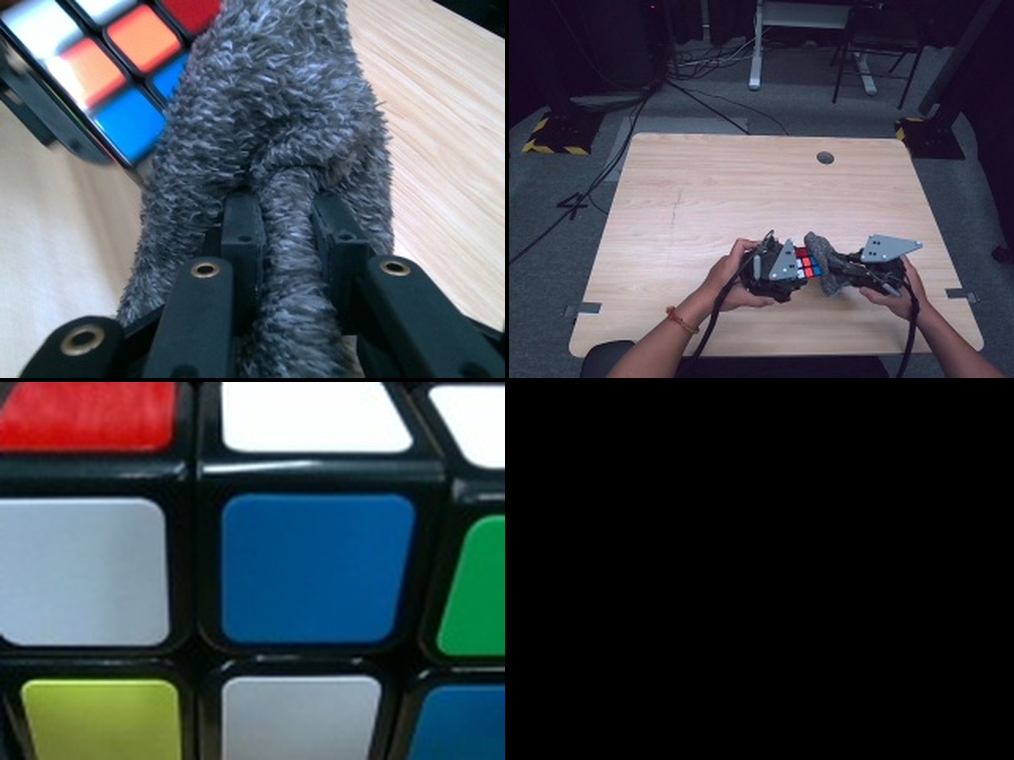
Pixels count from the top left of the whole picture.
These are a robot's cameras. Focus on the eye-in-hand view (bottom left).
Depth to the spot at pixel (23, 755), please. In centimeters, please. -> 8.1 cm
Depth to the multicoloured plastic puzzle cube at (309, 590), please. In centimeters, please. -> 6.8 cm
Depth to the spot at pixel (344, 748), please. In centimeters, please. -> 8.1 cm
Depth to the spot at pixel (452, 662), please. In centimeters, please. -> 7.4 cm
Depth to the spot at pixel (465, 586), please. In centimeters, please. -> 6.8 cm
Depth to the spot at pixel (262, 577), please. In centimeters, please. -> 6.7 cm
